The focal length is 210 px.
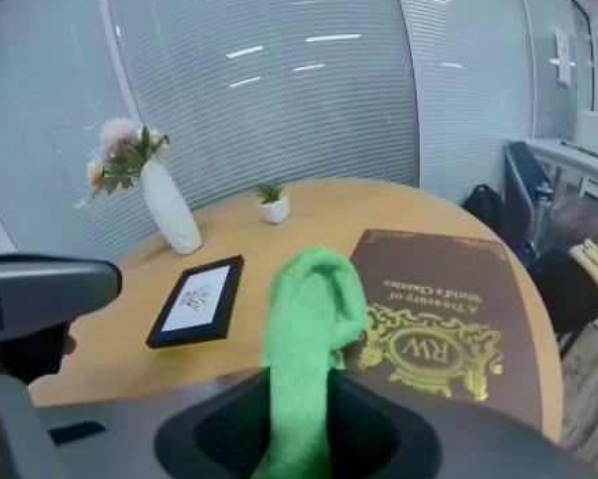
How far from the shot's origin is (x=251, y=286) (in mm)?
275

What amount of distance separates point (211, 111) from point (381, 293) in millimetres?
817

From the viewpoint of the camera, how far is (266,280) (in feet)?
0.91

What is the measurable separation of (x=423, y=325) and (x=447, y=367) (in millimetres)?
32

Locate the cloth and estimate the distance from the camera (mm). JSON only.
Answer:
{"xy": [306, 325], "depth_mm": 94}

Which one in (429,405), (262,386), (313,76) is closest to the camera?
(429,405)

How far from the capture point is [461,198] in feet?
3.40

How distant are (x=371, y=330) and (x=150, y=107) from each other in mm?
933

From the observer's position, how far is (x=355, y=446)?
0.06 metres

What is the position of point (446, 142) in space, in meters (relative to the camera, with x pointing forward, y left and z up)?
(0.867, -0.723, 0.506)

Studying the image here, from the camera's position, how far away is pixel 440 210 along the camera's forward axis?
1.112 ft

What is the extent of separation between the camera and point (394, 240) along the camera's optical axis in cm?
20.7

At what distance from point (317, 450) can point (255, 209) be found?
1.796 ft

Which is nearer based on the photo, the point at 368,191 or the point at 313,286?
the point at 313,286

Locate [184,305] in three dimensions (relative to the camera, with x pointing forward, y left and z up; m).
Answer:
(0.256, 0.159, -0.087)

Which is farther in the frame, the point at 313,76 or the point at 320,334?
the point at 313,76

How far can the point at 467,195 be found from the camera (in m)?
1.03

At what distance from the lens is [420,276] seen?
0.16m

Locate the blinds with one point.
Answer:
[262, 51]

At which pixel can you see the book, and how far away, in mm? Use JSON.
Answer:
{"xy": [454, 312], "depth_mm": 118}
